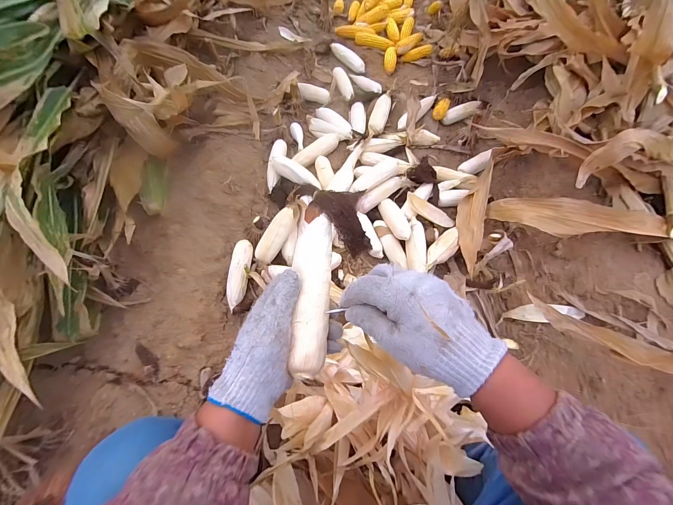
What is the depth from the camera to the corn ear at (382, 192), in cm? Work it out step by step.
Edges: (356, 210), (408, 179)
True size across the view: about 19.3 cm
Size in pixels = sqrt((408 - 356)^2 + (210 - 179)^2) = 61 px
Focal length: about 300 px
Depth = focal length * true size / size in pixels = 300 * 19.3 / 61 = 94.9 cm
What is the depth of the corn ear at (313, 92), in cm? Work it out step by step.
Edges: (298, 89), (330, 97)
True size across the view: about 13.2 cm
Size in pixels = sqrt((330 - 298)^2 + (97 - 89)^2) = 33 px
Depth = focal length * true size / size in pixels = 300 * 13.2 / 33 = 120.0 cm
